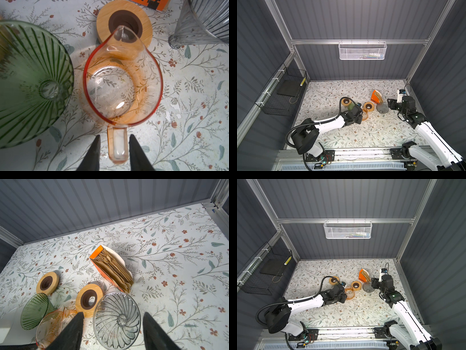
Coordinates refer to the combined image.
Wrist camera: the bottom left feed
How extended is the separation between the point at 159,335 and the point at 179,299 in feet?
0.845

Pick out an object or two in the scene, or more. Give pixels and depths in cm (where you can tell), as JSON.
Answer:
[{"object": "clear glass dripper", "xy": [116, 321]}, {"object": "brown paper coffee filters", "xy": [114, 267], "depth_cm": 28.5}]

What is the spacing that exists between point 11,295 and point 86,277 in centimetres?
40.2

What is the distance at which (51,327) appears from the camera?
0.305 meters

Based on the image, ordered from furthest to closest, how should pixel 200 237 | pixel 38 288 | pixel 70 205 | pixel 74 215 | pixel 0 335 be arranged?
pixel 74 215 → pixel 70 205 → pixel 38 288 → pixel 200 237 → pixel 0 335

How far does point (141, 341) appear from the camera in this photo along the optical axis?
25.4cm

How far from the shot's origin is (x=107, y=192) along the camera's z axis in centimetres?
42.8

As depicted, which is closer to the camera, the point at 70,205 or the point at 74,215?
the point at 70,205

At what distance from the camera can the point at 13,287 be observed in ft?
1.613

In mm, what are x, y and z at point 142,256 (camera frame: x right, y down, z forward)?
(103, -28, 368)

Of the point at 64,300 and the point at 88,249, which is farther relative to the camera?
the point at 88,249

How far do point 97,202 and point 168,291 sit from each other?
468mm

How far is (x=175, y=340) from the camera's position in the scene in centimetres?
23.6

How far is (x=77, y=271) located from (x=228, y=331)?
0.472m

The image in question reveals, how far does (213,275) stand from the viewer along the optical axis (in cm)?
27.6

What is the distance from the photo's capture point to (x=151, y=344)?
0.080 m

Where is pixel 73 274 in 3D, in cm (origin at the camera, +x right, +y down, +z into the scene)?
(-17.8, 4.1, 42.1)

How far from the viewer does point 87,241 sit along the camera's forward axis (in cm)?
50.2
